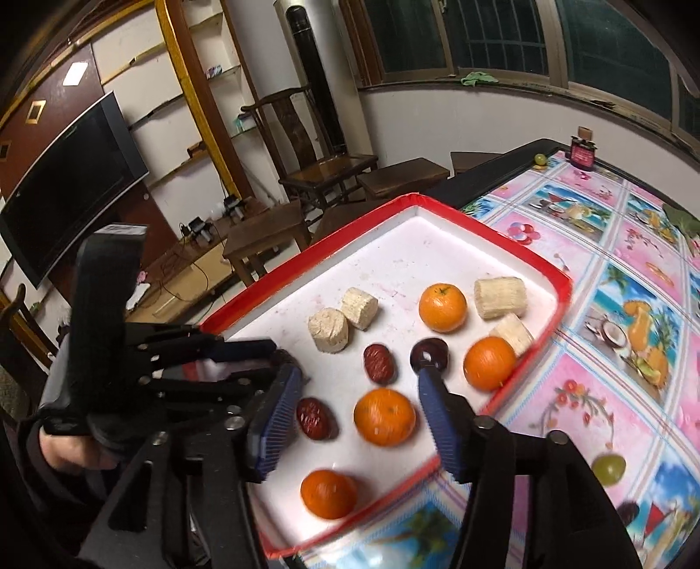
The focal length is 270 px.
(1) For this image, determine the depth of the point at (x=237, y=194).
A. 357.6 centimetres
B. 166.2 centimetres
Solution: B
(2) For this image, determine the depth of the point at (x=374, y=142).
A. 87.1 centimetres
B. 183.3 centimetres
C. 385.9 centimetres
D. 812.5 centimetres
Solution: B
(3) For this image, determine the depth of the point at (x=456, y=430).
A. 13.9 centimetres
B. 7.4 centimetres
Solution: B
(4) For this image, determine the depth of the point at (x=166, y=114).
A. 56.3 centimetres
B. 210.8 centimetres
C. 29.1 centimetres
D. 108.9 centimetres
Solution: D
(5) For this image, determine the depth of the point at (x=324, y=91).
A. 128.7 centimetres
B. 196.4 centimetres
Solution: A
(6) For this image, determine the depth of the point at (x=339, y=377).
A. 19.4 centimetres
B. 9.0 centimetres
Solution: A
